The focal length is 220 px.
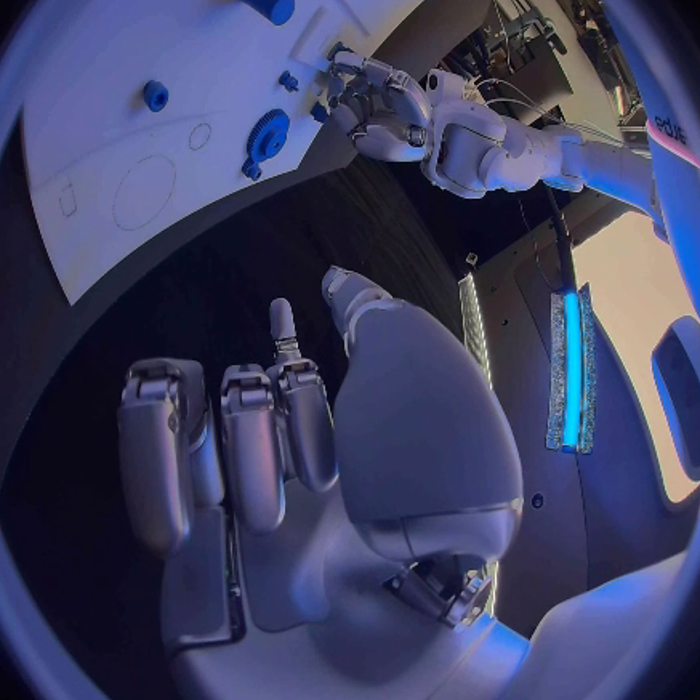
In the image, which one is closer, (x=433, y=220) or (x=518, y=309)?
(x=518, y=309)

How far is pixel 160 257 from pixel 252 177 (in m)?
0.14

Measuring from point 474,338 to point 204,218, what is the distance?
2231 mm

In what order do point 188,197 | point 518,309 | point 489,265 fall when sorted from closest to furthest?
point 188,197 < point 518,309 < point 489,265

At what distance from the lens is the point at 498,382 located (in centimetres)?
146.8

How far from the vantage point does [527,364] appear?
132.0 centimetres

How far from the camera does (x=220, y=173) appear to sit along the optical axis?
187 millimetres

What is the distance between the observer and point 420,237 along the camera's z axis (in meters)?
2.23

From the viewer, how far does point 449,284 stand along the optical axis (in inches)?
97.32

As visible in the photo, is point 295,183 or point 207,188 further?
point 295,183

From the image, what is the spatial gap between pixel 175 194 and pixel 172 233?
0.207 feet

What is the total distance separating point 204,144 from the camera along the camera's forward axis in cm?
13.5

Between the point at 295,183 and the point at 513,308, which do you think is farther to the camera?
the point at 513,308

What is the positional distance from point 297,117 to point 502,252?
2911 millimetres

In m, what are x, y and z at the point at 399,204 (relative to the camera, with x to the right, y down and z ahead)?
(0.536, -1.239, 2.062)

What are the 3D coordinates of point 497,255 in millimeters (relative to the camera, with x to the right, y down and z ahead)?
(1880, -950, 2278)

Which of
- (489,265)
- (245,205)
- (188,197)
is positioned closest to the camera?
(188,197)

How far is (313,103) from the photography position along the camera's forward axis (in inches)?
8.70

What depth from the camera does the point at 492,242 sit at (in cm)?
225.5

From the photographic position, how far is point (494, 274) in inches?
84.83

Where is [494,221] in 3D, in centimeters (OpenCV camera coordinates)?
(177.4, -124.2, 212.4)

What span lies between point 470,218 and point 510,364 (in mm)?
1592

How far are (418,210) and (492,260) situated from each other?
1.07 meters
